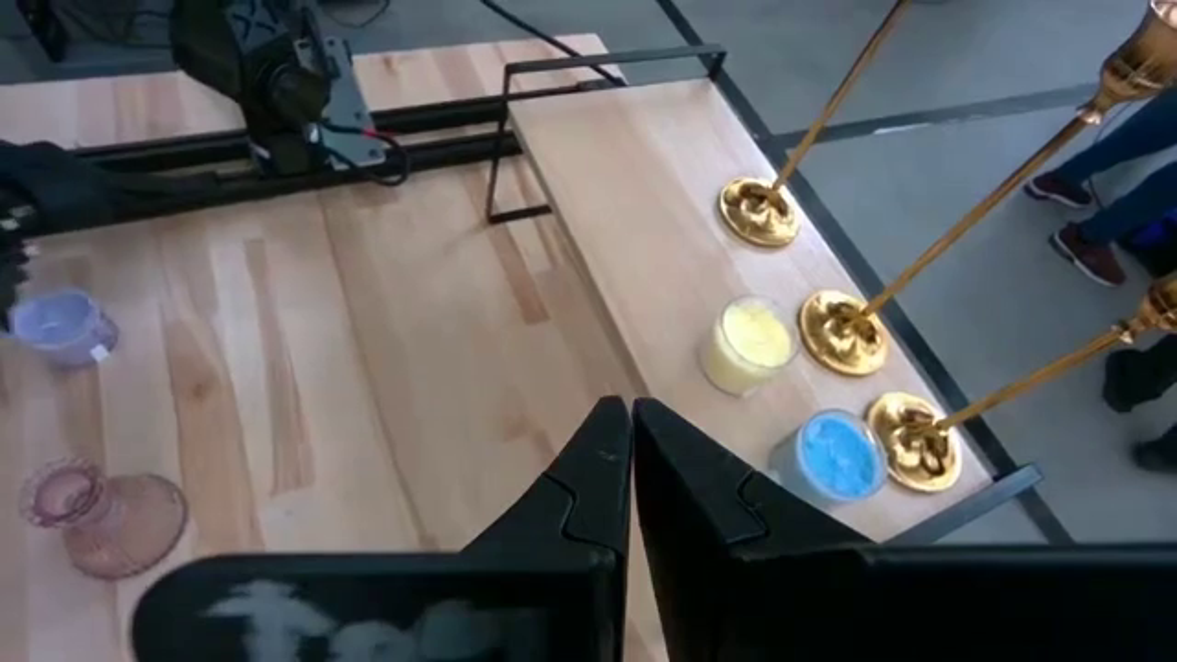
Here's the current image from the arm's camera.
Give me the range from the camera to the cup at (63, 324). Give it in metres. Roughly 0.426 metres
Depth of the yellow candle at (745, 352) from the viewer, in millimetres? Roughly 356 millimetres
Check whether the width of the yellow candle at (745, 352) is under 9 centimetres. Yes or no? Yes
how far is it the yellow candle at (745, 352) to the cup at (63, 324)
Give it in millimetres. Roughly 475 millimetres
